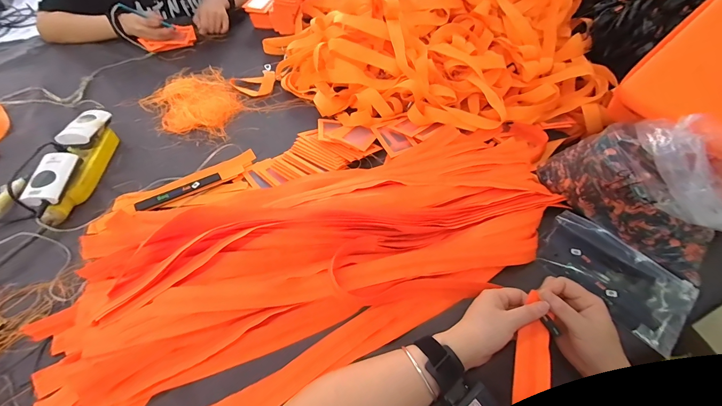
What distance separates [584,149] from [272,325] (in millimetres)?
538

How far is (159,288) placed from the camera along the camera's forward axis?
0.40 meters

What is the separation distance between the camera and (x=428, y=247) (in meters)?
0.46

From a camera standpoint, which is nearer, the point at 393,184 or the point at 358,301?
the point at 358,301

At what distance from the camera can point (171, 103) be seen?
710 millimetres

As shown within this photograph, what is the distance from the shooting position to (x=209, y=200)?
542mm

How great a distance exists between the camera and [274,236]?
0.44 m

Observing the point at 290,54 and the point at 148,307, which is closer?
the point at 148,307

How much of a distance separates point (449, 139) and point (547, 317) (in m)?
0.35

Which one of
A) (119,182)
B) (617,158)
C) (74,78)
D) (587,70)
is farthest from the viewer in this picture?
(74,78)

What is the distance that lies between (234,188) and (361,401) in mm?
404

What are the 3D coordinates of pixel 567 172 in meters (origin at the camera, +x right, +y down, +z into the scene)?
(0.339, -0.050, 0.523)

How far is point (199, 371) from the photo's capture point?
383 mm

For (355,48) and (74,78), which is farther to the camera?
(74,78)

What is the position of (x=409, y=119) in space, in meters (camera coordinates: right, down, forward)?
(0.099, -0.169, 0.650)

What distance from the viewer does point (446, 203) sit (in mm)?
504

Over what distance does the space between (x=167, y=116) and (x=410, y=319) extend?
25.20 inches

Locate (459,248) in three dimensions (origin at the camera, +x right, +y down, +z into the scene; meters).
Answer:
(0.142, 0.066, 0.459)

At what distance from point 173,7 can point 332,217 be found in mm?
988

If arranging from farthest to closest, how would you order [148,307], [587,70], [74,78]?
[74,78] → [587,70] → [148,307]

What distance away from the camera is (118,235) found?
473 millimetres

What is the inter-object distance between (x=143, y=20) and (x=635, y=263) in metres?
1.15

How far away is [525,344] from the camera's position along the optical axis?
0.37 meters
